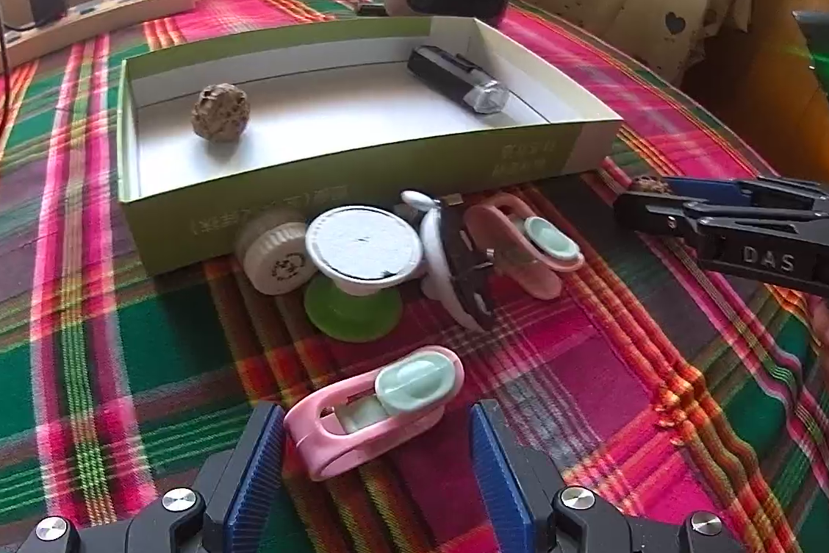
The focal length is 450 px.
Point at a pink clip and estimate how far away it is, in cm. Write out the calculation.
Position in the image: (348, 421)
Edges: (296, 447), (463, 368)
Span in pixels = √((463 - 296)² + (447 - 368)²) = 185 px
Physical span ≈ 4.8 cm
Depth = focal length × physical span / span in pixels = 450 × 4.8 / 185 = 11.7 cm
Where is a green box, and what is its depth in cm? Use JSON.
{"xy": [340, 122], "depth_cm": 22.7}
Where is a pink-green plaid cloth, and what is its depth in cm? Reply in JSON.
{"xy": [6, 371], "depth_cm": 12.4}
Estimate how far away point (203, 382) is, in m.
0.134
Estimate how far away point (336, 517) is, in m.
0.113
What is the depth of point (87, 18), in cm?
30.8
